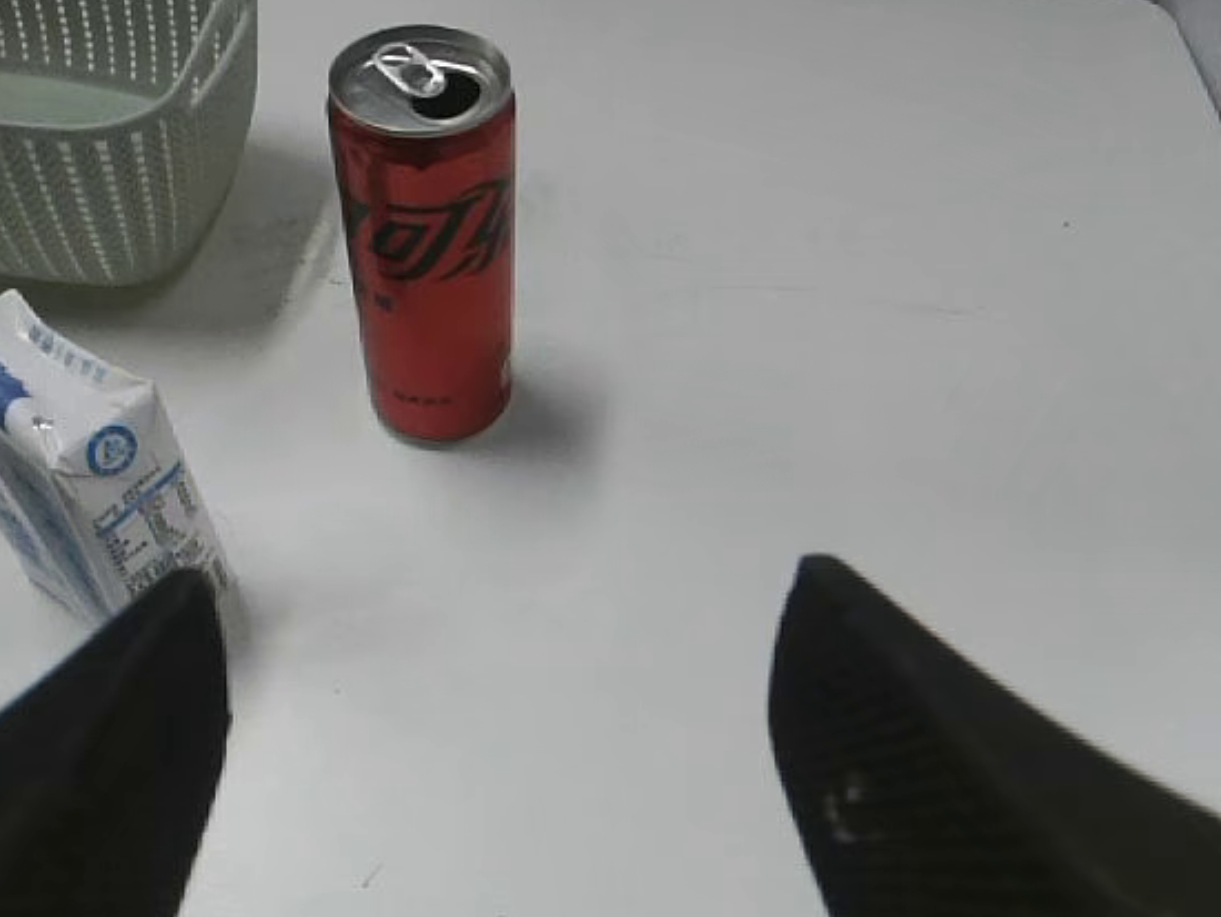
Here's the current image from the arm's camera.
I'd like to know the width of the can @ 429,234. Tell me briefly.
Close to 2.0 in.
